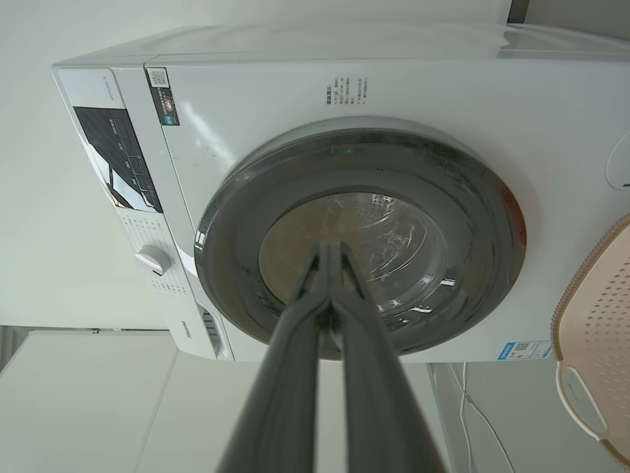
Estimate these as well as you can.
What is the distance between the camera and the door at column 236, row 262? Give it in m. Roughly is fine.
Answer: Somewhere near 0.50 metres.
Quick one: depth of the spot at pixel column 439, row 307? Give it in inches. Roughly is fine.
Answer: It's roughly 23 inches from the lens.
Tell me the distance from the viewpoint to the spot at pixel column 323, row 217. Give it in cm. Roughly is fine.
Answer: That's 53 centimetres.
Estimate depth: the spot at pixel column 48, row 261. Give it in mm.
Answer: Close to 1349 millimetres.
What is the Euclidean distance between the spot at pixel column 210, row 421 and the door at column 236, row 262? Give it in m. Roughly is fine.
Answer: Estimated: 0.98 metres.
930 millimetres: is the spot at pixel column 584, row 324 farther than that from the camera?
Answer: No
